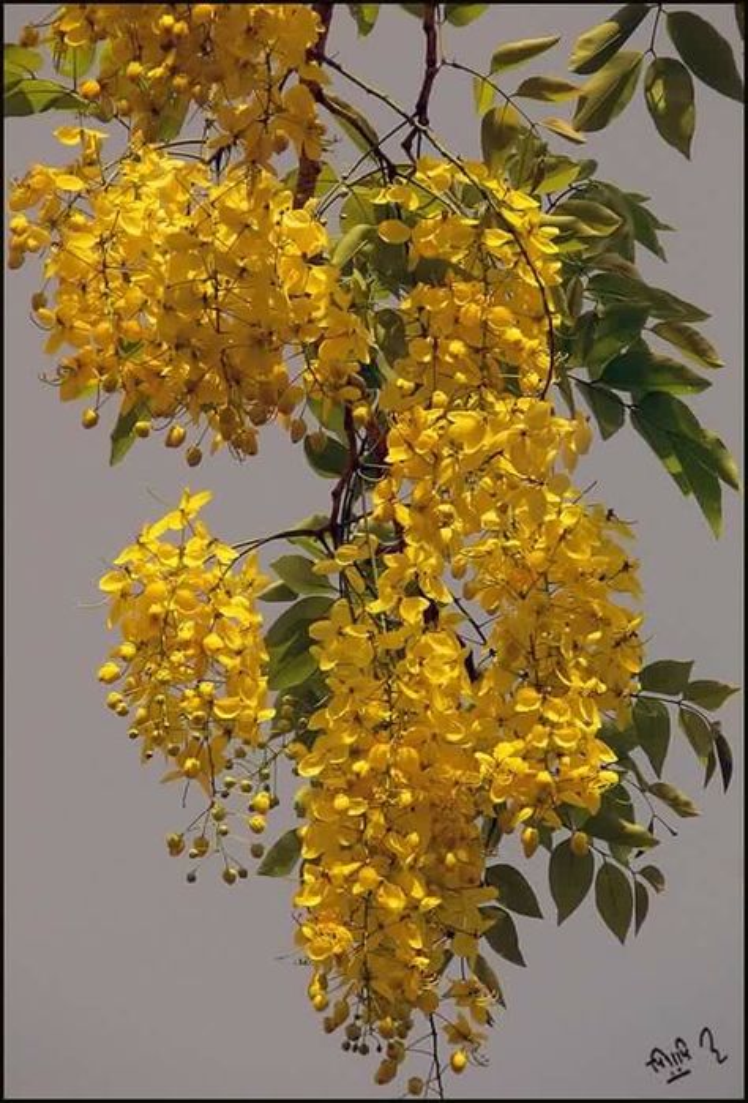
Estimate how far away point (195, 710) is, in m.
4.824
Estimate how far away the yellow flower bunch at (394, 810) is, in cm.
475.1
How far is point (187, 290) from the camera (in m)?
4.796
